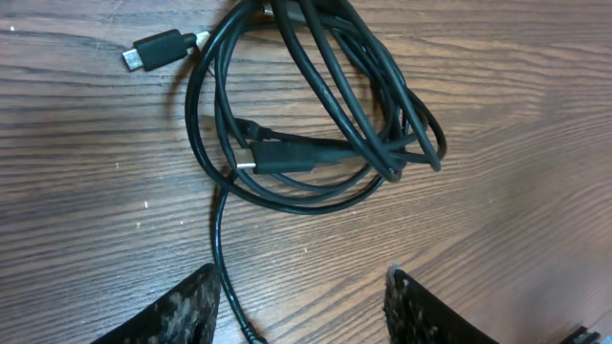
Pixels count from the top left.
- the coil near column 316, row 124 z distance from camera: 193 millimetres
- sideways and up-down gripper shift to the coil near column 316, row 124: right by 6 millimetres; up by 14 millimetres
